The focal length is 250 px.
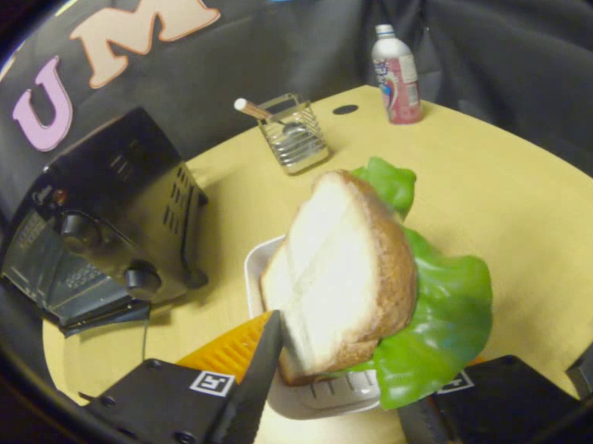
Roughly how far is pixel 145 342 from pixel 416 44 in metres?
1.006

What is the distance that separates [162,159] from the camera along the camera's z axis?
27.5cm

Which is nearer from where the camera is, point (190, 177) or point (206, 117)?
point (190, 177)

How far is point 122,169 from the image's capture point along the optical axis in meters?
0.187

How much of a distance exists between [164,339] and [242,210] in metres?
0.207

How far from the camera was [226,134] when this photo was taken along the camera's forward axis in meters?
0.617

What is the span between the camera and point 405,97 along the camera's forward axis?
1.033ft

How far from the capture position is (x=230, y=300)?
0.736 ft

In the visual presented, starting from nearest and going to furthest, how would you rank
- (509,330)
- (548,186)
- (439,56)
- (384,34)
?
(509,330) < (548,186) < (384,34) < (439,56)

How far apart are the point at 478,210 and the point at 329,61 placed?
585 mm

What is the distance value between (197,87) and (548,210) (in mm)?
709

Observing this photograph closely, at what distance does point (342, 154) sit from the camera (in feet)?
1.109

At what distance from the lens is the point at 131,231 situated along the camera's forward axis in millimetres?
173

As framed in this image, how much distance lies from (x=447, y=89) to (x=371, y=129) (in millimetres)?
603

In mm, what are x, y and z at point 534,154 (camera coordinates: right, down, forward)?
(313, -105, 211)

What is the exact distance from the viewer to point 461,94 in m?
0.607

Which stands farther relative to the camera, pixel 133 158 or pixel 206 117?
pixel 206 117

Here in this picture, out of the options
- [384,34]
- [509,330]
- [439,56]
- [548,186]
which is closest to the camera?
[509,330]

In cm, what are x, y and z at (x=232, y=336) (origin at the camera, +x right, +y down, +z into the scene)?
(-3.3, 6.4, 11.0)

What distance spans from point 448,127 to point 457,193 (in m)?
0.170

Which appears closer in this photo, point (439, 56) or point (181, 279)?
point (181, 279)

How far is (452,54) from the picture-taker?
0.507m

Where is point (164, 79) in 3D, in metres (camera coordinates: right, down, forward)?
(-0.338, -0.383, 0.451)
